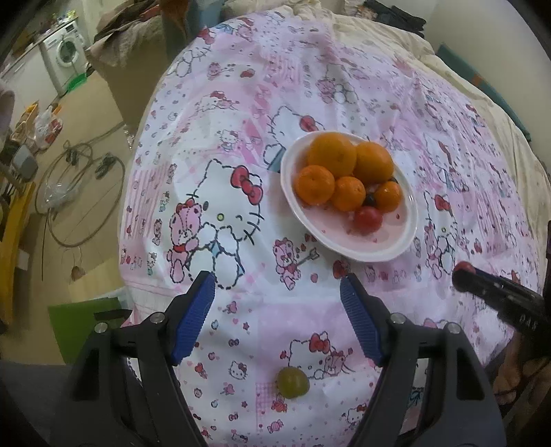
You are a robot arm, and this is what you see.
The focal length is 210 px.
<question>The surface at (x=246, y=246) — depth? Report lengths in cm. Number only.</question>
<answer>20.5</answer>
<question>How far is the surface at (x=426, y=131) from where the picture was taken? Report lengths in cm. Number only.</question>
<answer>35.2</answer>
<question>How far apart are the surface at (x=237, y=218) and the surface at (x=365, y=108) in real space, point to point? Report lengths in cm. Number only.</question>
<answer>33.7</answer>
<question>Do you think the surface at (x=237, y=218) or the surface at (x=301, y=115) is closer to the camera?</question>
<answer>surface at (x=237, y=218)</answer>
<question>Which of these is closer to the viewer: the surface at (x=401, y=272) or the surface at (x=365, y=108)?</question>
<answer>surface at (x=401, y=272)</answer>
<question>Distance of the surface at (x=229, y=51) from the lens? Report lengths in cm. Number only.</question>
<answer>31.0</answer>
